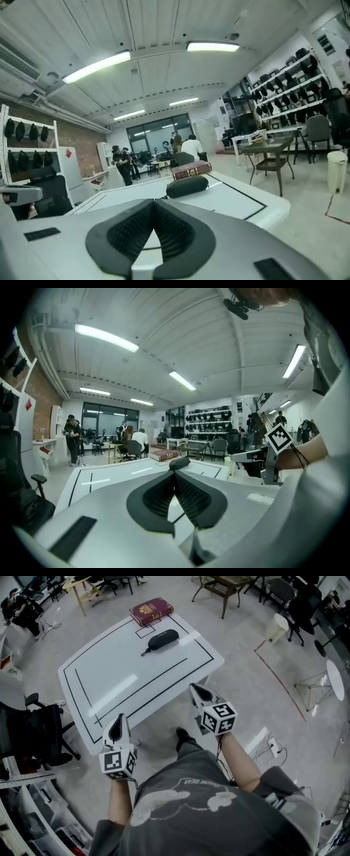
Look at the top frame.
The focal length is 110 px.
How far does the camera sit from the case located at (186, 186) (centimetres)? 38.5 cm.
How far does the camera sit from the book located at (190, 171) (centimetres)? 58.3 cm.
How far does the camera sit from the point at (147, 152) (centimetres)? 402.9 cm.
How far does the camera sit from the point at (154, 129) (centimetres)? 421.7 cm.
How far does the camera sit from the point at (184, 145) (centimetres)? 244.4 cm.
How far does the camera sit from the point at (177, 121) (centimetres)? 439.8 cm.
